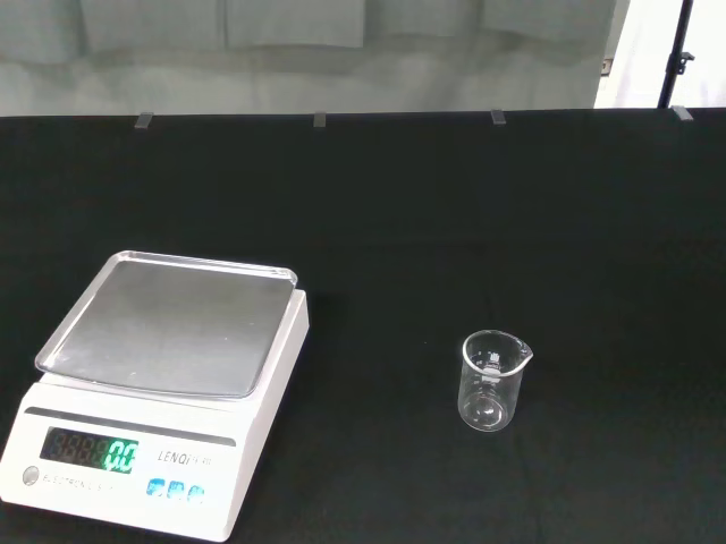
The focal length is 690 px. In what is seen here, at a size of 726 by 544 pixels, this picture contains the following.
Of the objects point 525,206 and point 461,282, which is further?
point 525,206

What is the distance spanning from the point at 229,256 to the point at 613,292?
422mm

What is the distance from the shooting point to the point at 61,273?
0.760 m

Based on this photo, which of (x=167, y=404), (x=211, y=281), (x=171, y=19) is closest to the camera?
(x=167, y=404)

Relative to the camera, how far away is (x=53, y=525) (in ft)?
1.759

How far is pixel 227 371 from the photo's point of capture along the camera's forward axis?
56.8 cm

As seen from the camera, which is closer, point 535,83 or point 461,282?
point 461,282

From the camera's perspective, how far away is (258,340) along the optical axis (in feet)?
1.945

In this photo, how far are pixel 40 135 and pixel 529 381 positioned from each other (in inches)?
29.78

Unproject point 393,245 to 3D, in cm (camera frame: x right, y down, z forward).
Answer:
(3.1, -3.2, 80.3)

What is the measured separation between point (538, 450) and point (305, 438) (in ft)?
0.651

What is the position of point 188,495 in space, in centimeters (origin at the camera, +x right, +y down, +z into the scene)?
(-13.3, 16.8, 52.5)

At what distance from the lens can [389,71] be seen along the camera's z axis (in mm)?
1160

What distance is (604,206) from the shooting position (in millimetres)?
866

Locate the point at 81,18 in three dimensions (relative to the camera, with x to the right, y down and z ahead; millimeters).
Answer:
(-453, -405, 1111)

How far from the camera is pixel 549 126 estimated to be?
1020mm

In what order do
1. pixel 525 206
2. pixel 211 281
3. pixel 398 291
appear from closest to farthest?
1. pixel 211 281
2. pixel 398 291
3. pixel 525 206

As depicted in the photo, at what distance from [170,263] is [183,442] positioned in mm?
193

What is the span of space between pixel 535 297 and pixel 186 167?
19.33 inches

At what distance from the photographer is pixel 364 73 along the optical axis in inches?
45.68

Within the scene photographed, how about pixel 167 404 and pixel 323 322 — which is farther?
pixel 323 322

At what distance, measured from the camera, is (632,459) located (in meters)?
0.585

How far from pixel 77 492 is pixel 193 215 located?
0.390 m
